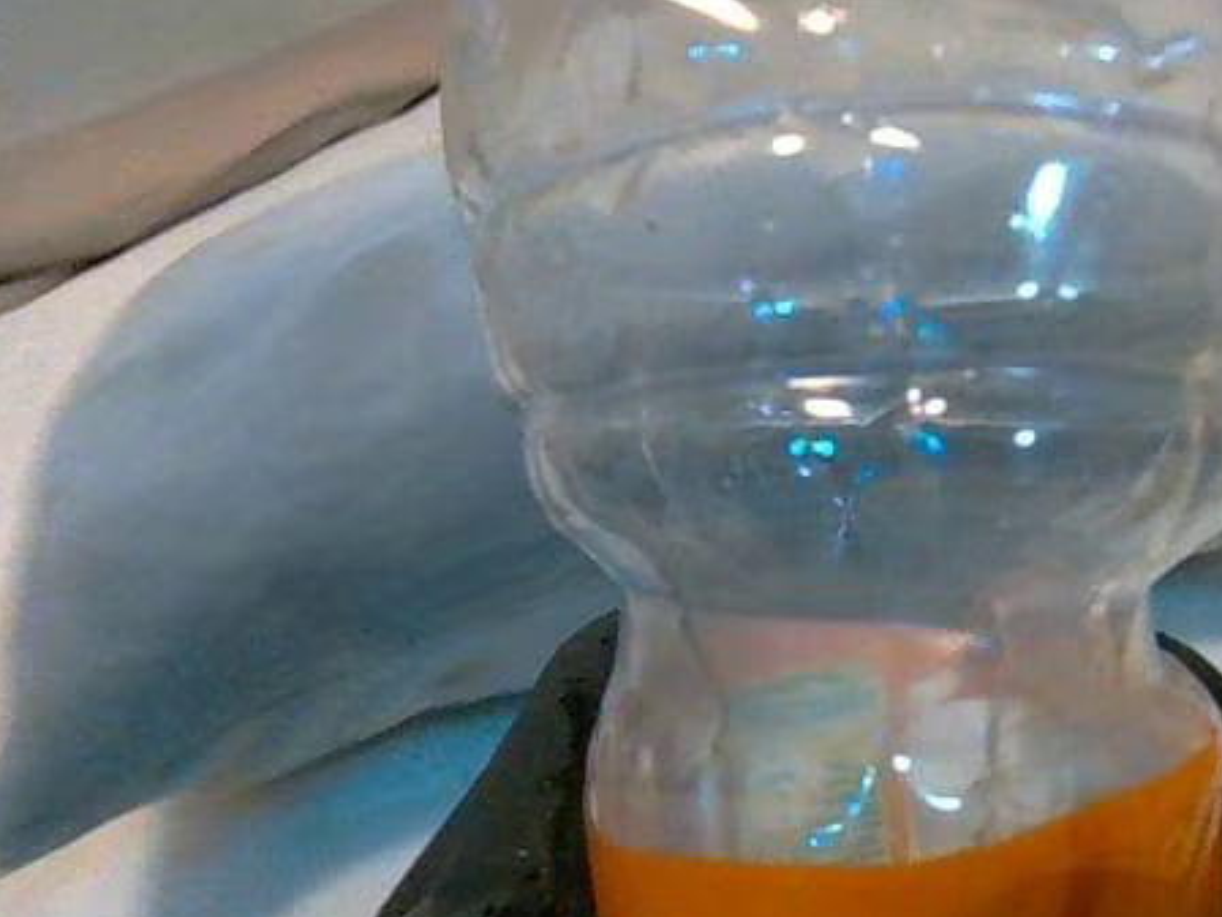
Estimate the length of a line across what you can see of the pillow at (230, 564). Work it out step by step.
Physical size ~ 13.3 cm
Opposite edges: (126, 309), (309, 757)
Size in pixels = sqrt((309 - 126)**2 + (757 - 309)**2) = 484 px
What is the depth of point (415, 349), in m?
0.27
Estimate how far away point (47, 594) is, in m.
0.26
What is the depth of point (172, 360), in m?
0.28
